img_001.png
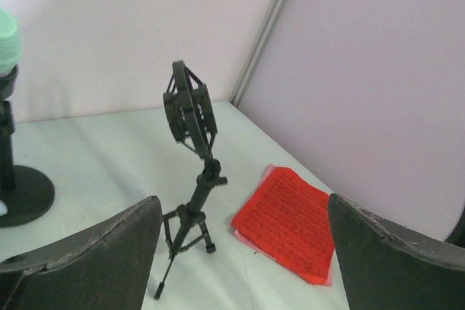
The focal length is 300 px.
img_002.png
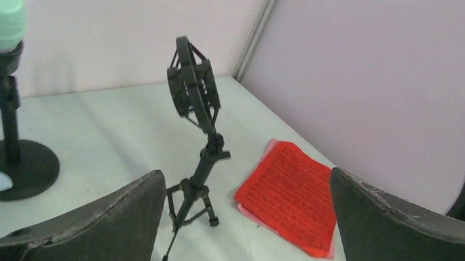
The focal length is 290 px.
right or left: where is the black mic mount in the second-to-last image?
Left
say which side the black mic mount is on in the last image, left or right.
Left
